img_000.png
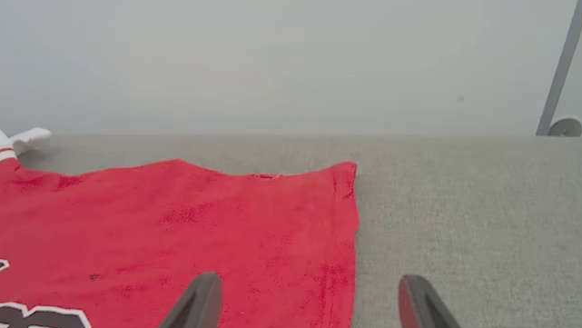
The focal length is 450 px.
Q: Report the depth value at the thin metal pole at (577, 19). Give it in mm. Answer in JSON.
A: {"result_mm": 501}
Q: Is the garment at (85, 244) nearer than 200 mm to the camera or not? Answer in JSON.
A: {"result": false}
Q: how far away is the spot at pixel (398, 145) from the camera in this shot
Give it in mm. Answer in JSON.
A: {"result_mm": 382}
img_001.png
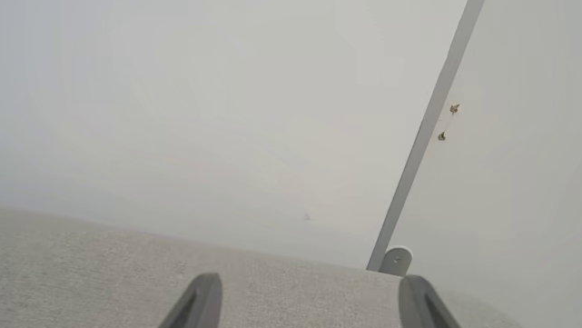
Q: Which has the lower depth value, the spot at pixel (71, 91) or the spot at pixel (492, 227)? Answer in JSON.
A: {"result": "spot at pixel (71, 91)"}
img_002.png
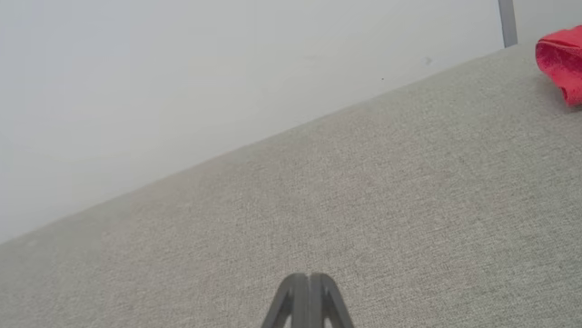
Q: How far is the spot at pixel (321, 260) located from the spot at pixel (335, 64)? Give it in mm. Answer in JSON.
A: {"result_mm": 415}
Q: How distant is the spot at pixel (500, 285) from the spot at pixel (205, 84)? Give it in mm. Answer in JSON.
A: {"result_mm": 508}
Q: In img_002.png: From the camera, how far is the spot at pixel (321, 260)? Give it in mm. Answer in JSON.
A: {"result_mm": 251}
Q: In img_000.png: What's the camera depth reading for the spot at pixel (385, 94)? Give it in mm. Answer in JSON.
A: {"result_mm": 557}
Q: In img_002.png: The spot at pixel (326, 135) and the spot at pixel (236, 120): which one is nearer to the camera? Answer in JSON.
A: {"result": "spot at pixel (326, 135)"}
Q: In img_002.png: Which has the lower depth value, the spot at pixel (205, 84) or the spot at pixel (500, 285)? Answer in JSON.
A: {"result": "spot at pixel (500, 285)"}
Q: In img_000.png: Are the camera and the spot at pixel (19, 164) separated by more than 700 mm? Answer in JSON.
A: {"result": false}
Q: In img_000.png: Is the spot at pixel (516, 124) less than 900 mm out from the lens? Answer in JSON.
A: {"result": true}
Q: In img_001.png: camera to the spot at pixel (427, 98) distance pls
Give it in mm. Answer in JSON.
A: {"result_mm": 513}
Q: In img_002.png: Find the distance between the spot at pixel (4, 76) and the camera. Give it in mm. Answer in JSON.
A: {"result_mm": 616}
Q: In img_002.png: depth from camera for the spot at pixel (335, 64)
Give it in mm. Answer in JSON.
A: {"result_mm": 619}
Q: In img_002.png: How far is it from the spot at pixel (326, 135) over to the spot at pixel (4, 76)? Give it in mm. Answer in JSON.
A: {"result_mm": 478}
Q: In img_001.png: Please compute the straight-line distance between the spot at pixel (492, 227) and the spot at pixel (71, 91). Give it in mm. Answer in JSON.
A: {"result_mm": 597}
